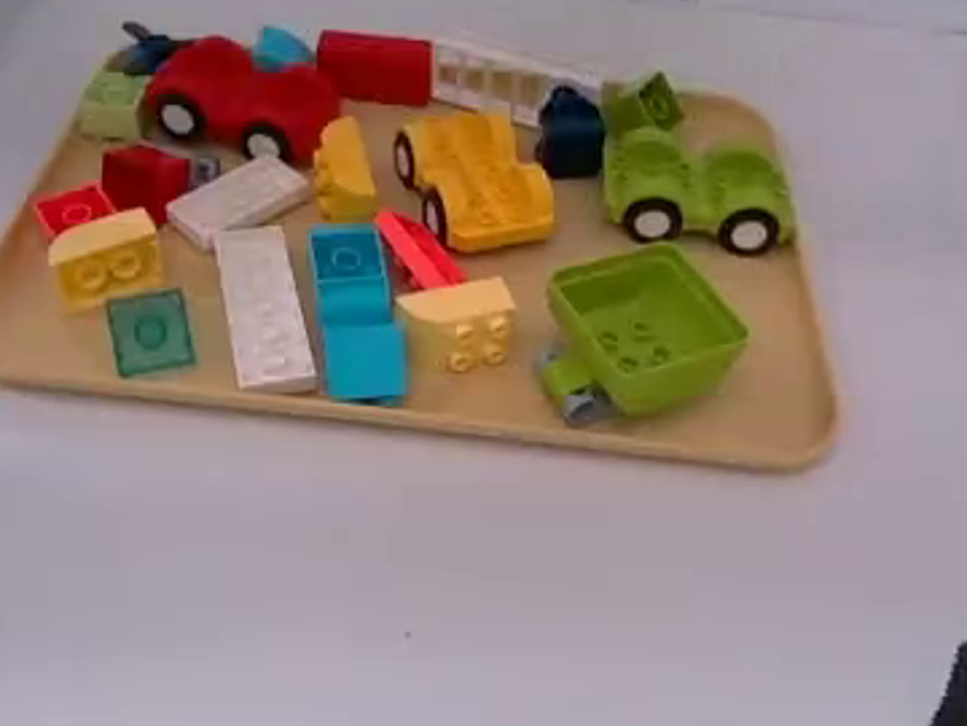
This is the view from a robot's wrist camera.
If the frame stays fixed, which way must the picture move to put the green wheeled vehicle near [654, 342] in the centre, right or left?
left
Which way, left or right, should the robot turn its wrist to bring the green wheeled vehicle to the middle of the picture?
right
